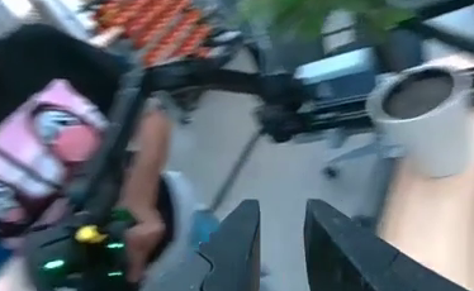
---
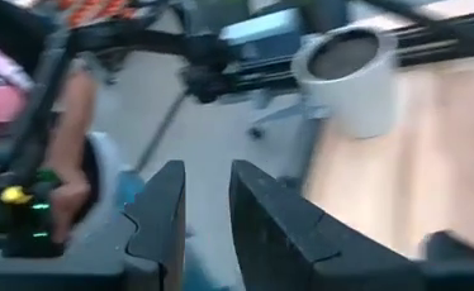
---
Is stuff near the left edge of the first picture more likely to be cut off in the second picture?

Yes.

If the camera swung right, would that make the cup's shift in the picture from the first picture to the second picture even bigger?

Yes.

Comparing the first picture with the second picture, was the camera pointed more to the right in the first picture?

No.

